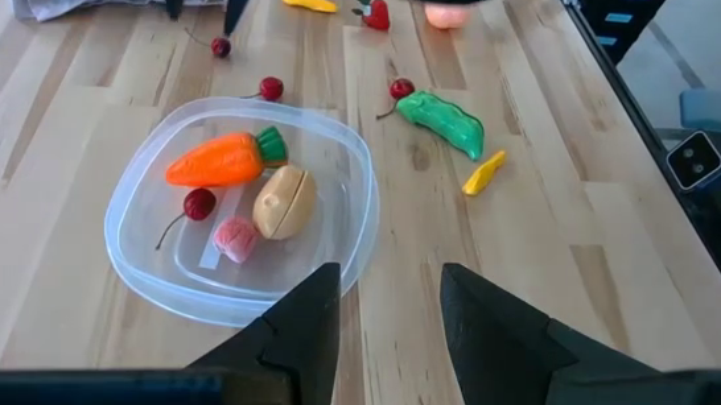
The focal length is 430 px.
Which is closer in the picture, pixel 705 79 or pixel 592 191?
pixel 592 191

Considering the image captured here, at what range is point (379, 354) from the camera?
0.28 metres

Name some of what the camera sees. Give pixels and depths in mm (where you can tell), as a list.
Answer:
- clear tupperware [354,220]
- red cherry [198,205]: 301 mm
- orange carrot [214,161]: 305 mm

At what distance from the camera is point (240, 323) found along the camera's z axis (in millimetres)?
269

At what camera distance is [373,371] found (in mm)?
269

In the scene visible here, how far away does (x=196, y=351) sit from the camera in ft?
0.86

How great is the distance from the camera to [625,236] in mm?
361

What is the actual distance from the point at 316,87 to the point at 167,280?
22.8 centimetres

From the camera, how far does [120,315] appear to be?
0.27 metres

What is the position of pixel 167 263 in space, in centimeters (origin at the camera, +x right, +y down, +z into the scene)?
(-13.2, 4.1, 28.9)

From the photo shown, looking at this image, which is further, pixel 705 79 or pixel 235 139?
pixel 705 79

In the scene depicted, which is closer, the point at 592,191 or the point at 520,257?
the point at 520,257

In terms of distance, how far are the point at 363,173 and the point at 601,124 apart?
0.27m

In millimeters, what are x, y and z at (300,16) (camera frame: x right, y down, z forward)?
(-68, -210, 485)

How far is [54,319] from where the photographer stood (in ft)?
0.85

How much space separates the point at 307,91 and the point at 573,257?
0.28 m

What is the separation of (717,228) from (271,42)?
0.46m

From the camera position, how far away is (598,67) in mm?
507
